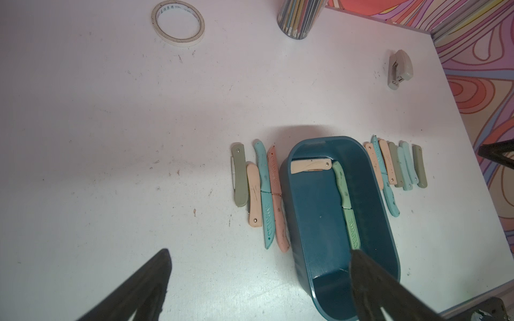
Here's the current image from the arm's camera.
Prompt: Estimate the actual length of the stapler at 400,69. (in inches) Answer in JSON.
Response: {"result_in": 3.4}

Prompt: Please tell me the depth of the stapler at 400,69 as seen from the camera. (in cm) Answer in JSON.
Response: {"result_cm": 45.9}

